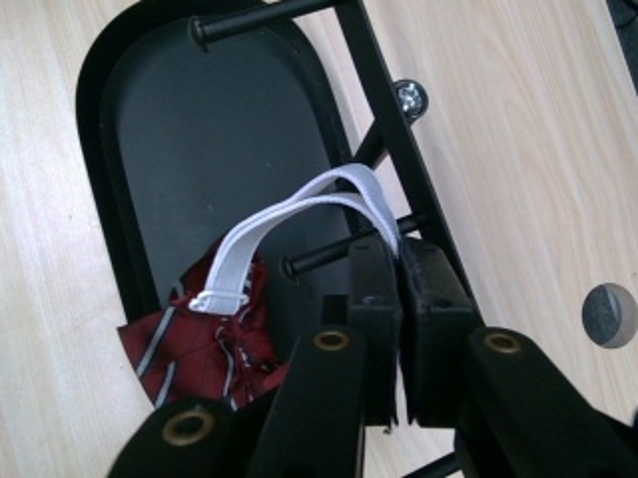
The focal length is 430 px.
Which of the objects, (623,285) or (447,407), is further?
(623,285)

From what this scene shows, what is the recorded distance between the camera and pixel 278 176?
299 millimetres

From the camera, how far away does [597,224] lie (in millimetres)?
321

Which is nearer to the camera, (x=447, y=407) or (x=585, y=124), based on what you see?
(x=447, y=407)

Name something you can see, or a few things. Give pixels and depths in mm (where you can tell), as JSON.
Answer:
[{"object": "rack peg", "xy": [325, 257]}, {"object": "tray", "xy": [186, 150], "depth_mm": 296}, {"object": "slanted rack bar", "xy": [395, 120], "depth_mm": 114}, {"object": "white strap", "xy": [234, 255]}, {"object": "red cloth", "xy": [196, 345], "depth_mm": 266}]

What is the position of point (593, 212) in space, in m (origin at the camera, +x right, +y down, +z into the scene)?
(0.213, -0.021, 0.322)

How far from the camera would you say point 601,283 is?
318 millimetres

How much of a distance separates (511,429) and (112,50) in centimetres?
32.1

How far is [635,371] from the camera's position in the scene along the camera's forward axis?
31.4cm

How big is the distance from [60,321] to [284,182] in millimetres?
166

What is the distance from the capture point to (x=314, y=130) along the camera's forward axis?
30.4cm

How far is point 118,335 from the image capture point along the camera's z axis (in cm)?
28.4

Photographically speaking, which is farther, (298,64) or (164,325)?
(298,64)

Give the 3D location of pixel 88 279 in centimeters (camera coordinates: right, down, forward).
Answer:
(-14.6, 2.6, 28.6)

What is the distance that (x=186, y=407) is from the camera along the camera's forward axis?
5.9 centimetres

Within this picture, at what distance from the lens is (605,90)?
332 mm

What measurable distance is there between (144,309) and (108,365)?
41 millimetres

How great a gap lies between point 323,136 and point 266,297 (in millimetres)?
118
